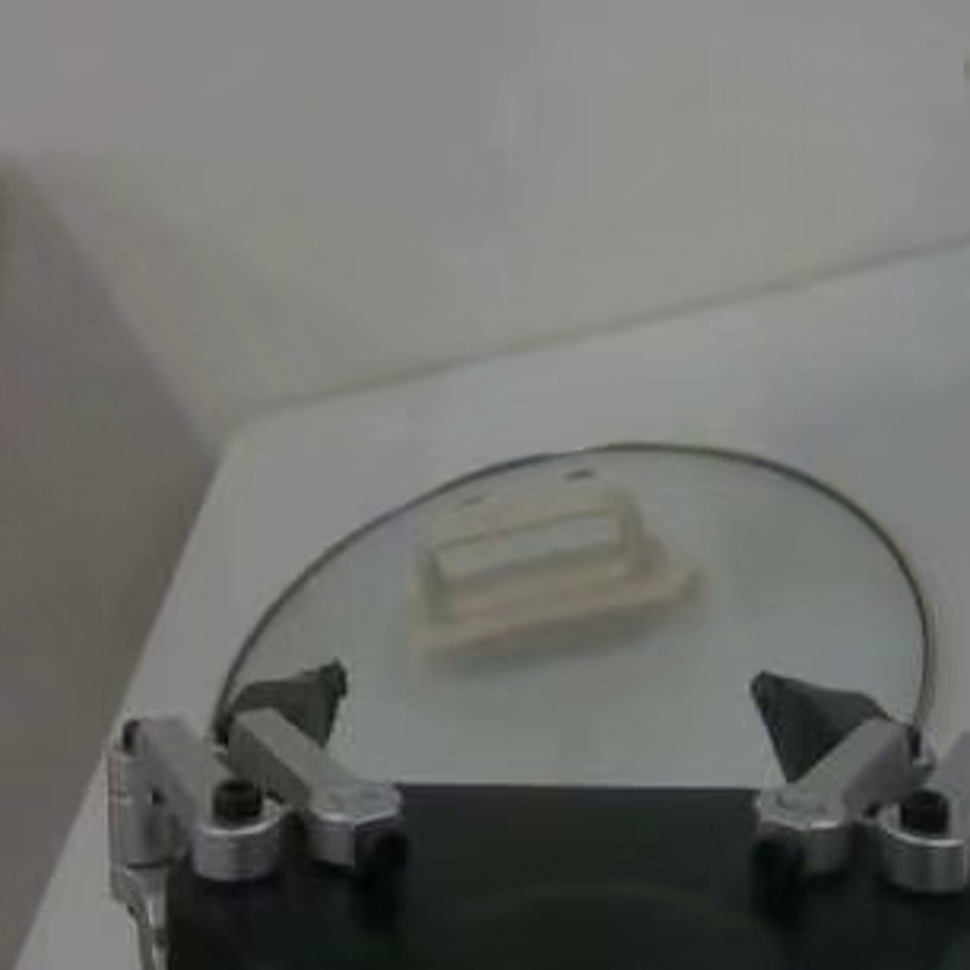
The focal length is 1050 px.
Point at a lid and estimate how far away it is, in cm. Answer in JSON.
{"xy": [553, 616], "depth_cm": 38.0}
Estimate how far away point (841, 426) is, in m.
0.499
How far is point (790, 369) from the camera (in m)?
0.557
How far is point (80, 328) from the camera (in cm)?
63.5
